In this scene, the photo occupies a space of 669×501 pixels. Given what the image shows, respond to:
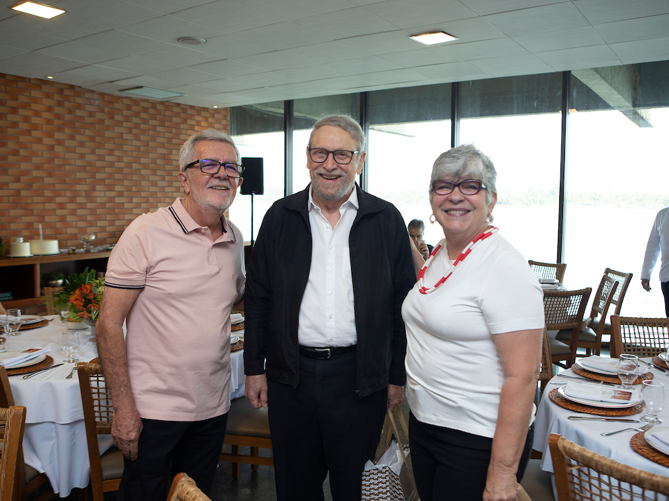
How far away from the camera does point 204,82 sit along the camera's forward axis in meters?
6.73

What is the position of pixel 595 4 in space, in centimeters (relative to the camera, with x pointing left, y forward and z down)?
(-203, 394, -192)

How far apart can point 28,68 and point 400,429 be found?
6236 millimetres

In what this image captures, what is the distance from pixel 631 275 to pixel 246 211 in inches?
252

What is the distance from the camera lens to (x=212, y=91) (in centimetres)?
733

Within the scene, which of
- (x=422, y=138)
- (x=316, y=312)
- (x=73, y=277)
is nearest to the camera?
(x=316, y=312)

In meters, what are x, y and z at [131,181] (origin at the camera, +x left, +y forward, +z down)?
(3.13, 7.72, -1.07)

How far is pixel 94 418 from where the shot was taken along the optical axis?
2217 mm

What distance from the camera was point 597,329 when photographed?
15.4 feet

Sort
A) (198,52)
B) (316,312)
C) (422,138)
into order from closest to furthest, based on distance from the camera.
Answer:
(316,312) → (198,52) → (422,138)

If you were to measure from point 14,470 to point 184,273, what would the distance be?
0.81 meters

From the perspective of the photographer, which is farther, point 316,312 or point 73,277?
point 73,277

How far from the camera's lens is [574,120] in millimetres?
6518

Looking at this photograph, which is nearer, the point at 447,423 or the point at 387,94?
the point at 447,423

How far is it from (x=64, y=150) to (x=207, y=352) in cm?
617

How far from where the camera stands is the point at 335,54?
5.39 meters

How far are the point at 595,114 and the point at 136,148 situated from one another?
6508 millimetres

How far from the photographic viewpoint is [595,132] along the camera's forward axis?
6.41 metres

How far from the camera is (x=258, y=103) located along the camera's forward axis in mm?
8583

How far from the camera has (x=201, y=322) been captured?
1.89 metres

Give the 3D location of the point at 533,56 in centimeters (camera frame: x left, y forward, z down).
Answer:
(-215, 548, -211)

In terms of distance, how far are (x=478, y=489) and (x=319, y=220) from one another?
3.50 feet

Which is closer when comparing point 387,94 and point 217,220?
point 217,220
